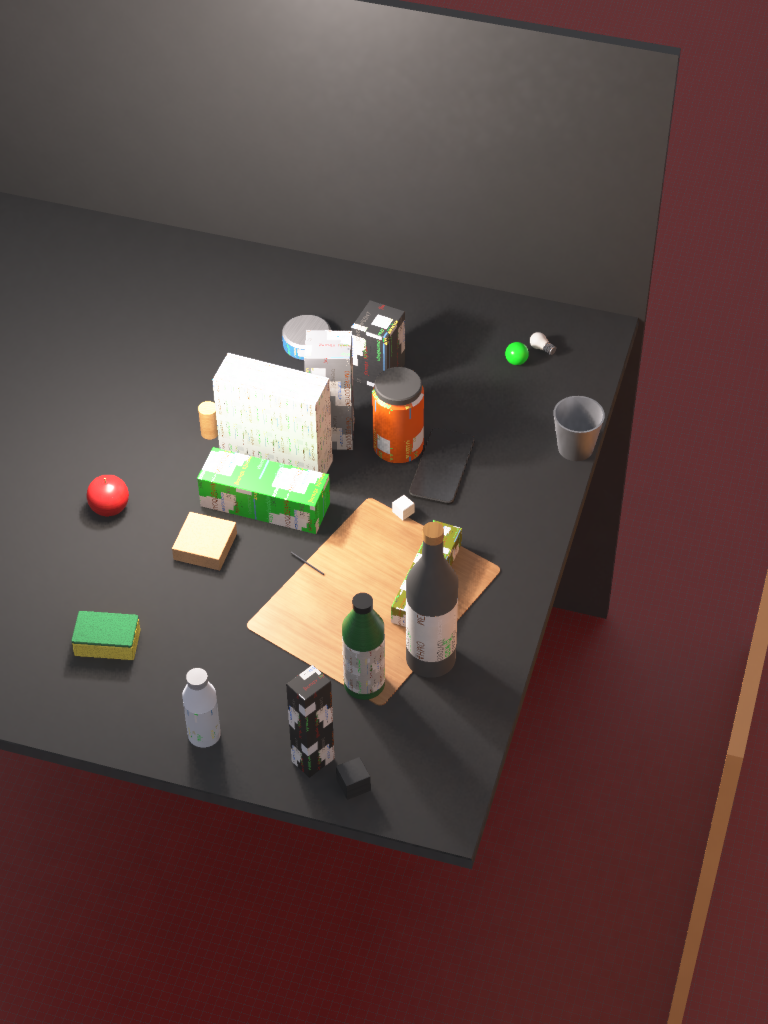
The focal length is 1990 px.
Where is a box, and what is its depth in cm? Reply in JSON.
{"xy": [204, 541], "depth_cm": 315.5}
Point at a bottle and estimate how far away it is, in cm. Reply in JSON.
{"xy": [431, 608], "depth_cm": 288.2}
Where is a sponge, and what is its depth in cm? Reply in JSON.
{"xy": [106, 635], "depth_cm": 302.3}
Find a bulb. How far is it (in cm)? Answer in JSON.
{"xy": [542, 343], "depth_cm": 345.1}
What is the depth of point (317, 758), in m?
2.879
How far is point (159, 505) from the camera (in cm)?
324.3
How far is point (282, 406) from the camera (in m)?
3.144
